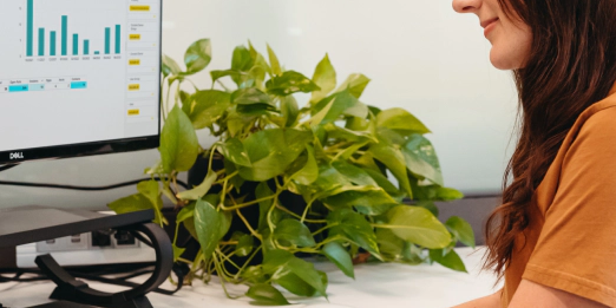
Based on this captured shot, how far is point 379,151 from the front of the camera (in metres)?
1.48

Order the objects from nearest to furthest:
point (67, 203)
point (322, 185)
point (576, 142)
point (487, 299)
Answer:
point (576, 142)
point (487, 299)
point (322, 185)
point (67, 203)

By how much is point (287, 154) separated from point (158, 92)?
0.23m

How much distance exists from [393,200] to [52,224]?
1.66ft

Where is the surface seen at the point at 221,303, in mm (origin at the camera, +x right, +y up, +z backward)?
(-126, -218, -1340)

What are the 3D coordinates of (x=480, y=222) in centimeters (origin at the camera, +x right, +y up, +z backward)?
(34, -14, -180)

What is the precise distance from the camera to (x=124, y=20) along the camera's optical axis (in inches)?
54.4

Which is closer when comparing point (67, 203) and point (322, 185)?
point (322, 185)

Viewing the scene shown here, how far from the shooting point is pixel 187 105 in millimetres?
1471

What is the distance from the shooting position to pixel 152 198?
1.41m

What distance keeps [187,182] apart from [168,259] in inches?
12.2

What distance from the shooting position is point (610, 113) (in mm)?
770

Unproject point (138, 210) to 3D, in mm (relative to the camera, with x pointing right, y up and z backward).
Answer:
(-248, -84, -1374)

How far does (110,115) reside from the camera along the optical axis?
1380 mm

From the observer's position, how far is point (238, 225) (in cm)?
148

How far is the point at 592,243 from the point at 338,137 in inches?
30.7

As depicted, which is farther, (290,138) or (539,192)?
(290,138)

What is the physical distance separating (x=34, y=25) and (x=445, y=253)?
708mm

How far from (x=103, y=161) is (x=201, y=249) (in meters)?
0.37

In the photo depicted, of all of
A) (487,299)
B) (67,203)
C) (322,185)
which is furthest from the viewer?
(67,203)

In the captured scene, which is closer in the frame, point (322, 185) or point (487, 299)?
point (487, 299)

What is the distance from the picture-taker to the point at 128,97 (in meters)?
1.40

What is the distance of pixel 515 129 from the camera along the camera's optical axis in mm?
1230
